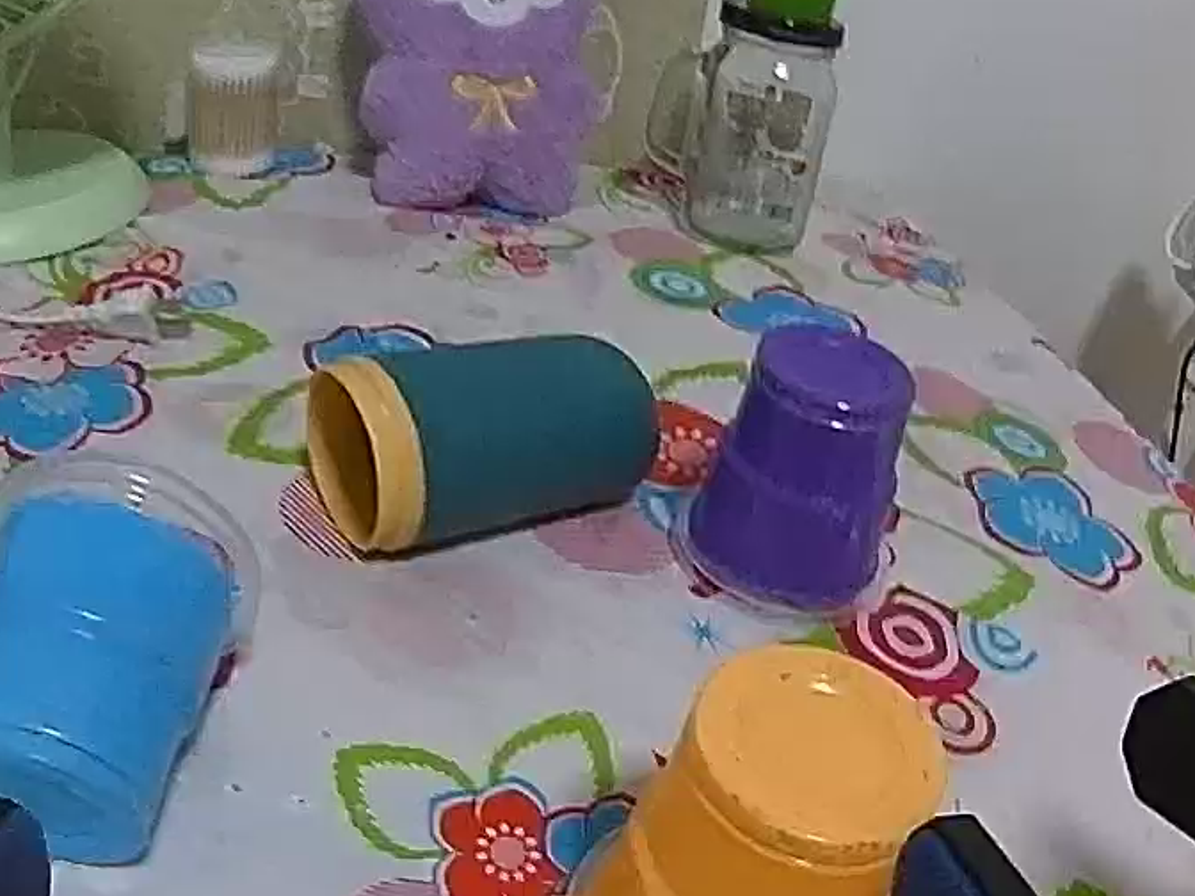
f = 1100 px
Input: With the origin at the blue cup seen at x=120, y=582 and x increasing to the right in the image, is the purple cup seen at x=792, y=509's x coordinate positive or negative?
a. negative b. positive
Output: b. positive
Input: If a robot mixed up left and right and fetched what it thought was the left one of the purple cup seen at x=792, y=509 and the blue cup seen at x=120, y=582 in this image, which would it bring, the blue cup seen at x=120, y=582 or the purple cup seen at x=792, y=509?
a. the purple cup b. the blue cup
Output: a. the purple cup
